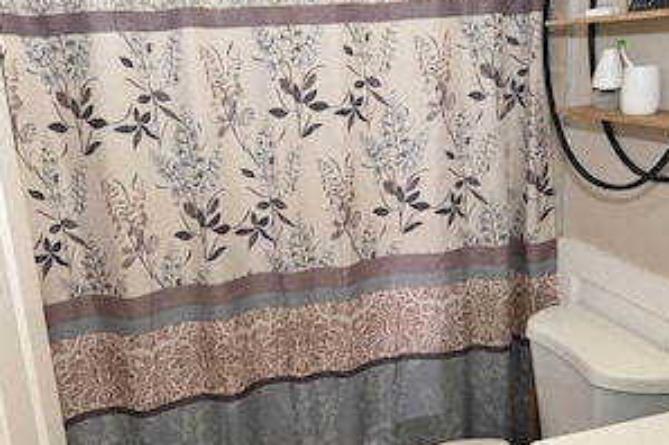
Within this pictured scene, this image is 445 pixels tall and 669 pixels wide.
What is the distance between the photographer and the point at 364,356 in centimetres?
193

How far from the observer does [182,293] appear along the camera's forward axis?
1.72m

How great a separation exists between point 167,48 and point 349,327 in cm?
94

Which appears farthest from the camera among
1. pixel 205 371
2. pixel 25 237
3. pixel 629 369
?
pixel 205 371

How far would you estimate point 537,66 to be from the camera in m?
1.81

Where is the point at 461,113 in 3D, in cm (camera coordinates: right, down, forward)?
(37, -32, 180)

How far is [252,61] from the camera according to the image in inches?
63.6

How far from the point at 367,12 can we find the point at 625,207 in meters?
0.86

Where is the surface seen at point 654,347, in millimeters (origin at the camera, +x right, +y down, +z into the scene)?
(797, 307, 1590)

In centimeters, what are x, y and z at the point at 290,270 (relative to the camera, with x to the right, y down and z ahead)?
(-13, 13, 179)

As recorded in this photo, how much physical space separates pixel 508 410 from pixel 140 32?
5.34 feet

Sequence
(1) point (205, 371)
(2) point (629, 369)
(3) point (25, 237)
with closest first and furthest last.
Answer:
(3) point (25, 237) → (2) point (629, 369) → (1) point (205, 371)

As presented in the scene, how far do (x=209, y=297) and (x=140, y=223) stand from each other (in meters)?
0.29

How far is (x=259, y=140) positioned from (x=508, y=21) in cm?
79

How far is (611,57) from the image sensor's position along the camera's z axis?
4.92 ft

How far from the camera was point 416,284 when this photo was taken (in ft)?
6.27

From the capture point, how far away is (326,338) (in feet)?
6.15

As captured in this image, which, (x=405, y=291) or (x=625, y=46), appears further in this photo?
(x=405, y=291)

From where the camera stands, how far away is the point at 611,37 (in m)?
1.61

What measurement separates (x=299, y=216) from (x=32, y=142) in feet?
2.34

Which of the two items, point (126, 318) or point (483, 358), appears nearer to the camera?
point (126, 318)

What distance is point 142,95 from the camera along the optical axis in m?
1.56

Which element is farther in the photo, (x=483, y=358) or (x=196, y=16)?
(x=483, y=358)
